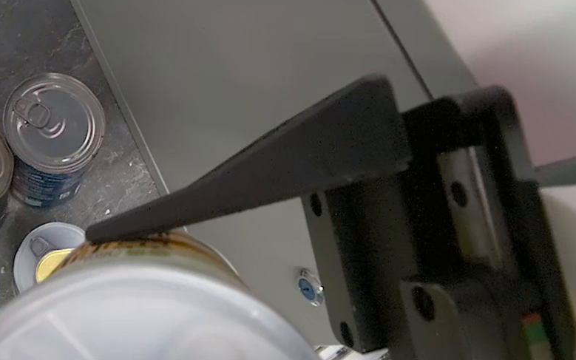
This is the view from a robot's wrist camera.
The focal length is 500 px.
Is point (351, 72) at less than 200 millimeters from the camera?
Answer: no
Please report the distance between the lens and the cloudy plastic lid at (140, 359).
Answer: 76 millimeters
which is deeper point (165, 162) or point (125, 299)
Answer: point (165, 162)
